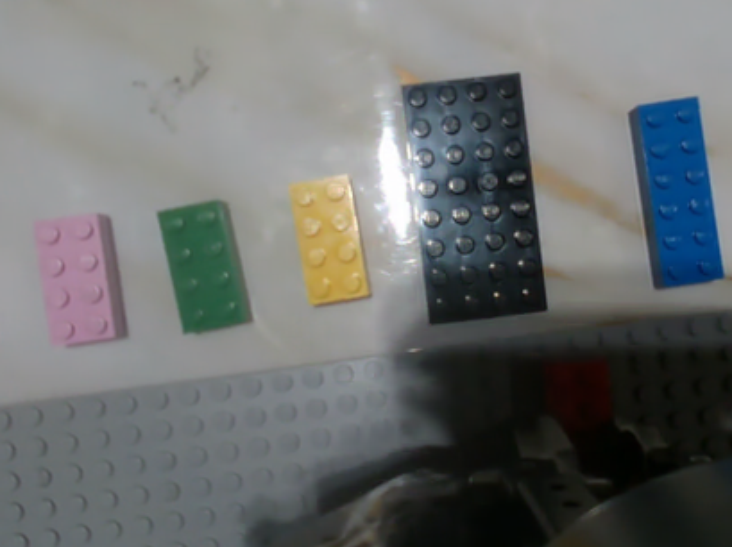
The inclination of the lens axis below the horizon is 87°.
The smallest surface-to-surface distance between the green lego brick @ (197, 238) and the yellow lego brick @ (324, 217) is 1.5 centimeters.
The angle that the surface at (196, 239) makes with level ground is 4°.
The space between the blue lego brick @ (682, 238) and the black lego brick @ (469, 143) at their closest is 2.6 centimeters.
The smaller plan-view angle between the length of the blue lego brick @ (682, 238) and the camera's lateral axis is 81°.
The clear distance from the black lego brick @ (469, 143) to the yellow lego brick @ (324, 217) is 1.5 centimeters.
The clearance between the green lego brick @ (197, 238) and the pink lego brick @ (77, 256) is 1.2 centimeters.
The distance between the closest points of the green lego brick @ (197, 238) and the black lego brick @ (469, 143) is 4.6 centimeters.
